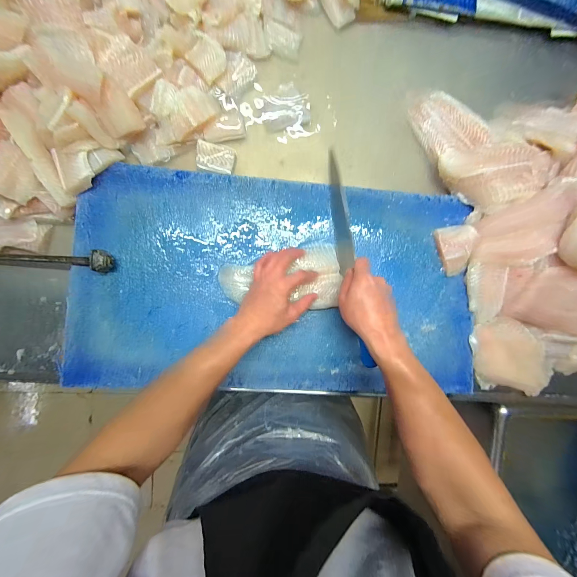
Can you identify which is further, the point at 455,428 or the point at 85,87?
the point at 85,87

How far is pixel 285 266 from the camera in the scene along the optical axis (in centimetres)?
40.1

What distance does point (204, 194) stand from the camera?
443 mm

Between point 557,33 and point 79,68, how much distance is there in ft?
2.864

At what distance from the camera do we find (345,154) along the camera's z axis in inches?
18.98

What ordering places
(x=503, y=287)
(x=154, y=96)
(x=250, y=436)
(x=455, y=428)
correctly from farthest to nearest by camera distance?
1. (x=503, y=287)
2. (x=154, y=96)
3. (x=250, y=436)
4. (x=455, y=428)

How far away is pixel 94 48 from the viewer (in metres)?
0.384

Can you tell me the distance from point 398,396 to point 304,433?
14.4 centimetres

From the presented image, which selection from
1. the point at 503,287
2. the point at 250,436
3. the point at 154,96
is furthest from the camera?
the point at 503,287

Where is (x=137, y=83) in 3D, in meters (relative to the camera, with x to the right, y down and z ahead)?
(-0.241, -0.328, 0.402)

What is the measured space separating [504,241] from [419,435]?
0.375 m

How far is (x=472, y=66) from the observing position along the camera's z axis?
1.645ft

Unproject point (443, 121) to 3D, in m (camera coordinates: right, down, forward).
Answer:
(0.296, -0.318, 0.481)

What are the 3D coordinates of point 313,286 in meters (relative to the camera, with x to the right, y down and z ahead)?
(0.044, -0.003, 0.442)

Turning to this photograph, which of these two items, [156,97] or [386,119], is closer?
[156,97]

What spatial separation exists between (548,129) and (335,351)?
0.561 m

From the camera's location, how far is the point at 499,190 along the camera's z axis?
44.5 centimetres

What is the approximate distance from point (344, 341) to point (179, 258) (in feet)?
1.077

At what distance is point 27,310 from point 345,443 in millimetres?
587

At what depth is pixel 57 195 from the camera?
39.5 cm

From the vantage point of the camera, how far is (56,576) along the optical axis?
159mm

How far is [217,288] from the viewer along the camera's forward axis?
446 mm

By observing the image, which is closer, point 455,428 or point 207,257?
point 455,428
